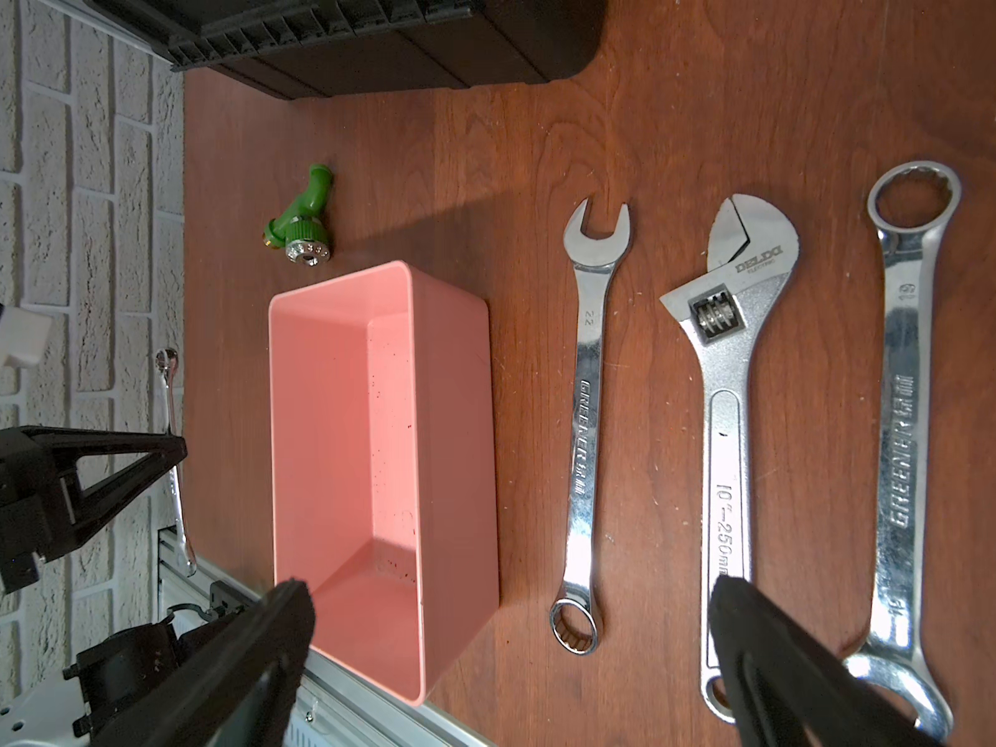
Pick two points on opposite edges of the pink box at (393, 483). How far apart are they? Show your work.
Physical span ≈ 16.4 cm
Endpoints: (274, 487), (494, 480)
Span in pixels = √((494 − 274)² + (487 − 480)²) = 220 px
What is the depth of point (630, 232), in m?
0.24
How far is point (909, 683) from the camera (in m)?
0.17
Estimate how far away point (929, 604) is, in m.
0.17
